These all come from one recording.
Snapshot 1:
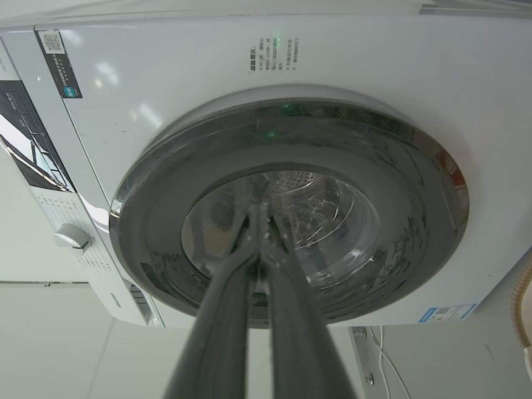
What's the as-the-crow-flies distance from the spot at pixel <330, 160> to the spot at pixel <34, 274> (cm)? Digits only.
166.3
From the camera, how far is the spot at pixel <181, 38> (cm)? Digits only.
25.5
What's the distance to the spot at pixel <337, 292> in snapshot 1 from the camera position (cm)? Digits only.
53.0
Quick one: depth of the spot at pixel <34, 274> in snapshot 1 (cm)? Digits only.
132.2
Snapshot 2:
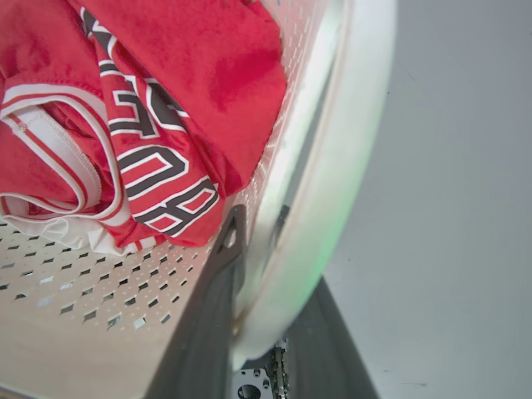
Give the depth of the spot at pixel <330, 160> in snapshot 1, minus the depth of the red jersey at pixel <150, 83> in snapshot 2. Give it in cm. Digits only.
16.1
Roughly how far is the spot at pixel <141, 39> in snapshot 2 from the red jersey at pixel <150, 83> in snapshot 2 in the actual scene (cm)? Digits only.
2.2
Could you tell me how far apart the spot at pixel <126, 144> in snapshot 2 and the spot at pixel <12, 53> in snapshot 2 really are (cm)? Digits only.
9.7
